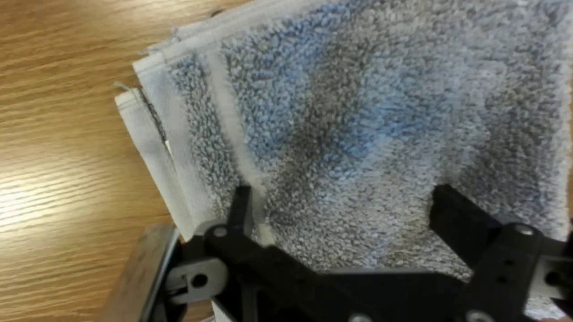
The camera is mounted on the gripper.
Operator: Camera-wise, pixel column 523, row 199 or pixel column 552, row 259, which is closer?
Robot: Going with pixel column 552, row 259.
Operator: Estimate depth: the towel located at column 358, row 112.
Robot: The camera is 153 mm from the towel located at column 358, row 112.
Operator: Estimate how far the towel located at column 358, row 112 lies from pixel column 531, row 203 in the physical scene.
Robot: Straight line: 100 mm.
